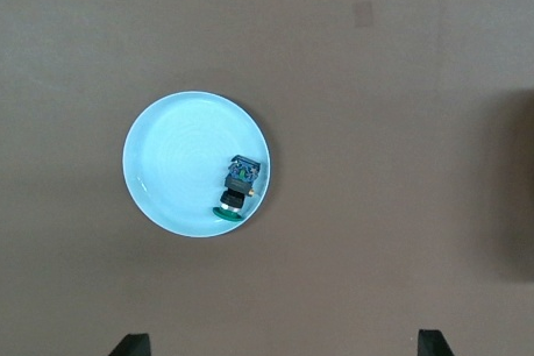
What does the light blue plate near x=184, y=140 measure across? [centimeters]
18.4
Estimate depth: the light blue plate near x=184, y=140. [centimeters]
56.9
